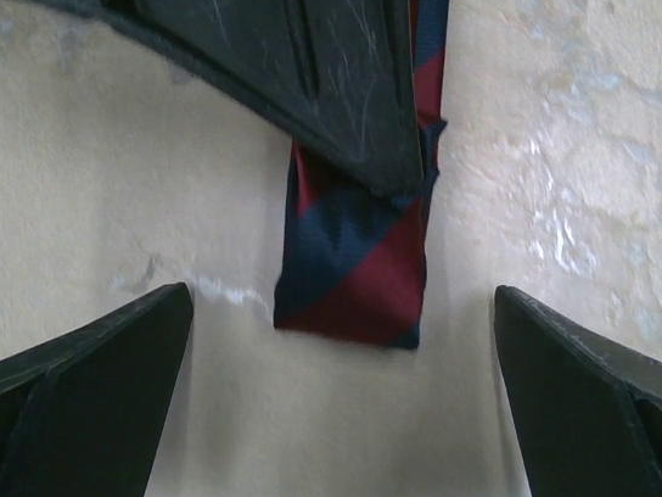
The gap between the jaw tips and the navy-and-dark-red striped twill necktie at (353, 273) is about 0.5 in.
